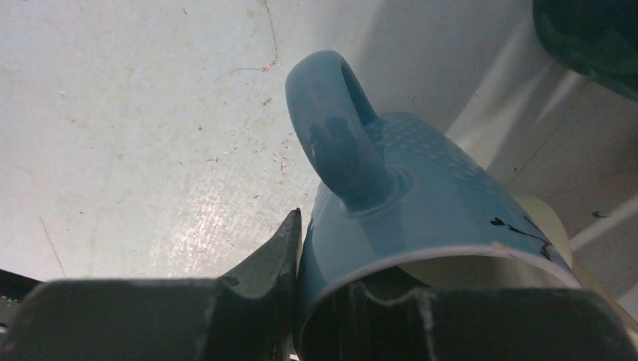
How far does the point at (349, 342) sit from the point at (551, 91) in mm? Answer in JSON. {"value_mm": 169}
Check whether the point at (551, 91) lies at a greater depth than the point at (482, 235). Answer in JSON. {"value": true}
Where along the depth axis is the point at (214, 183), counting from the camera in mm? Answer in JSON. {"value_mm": 201}
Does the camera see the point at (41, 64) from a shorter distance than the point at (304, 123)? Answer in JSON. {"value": false}
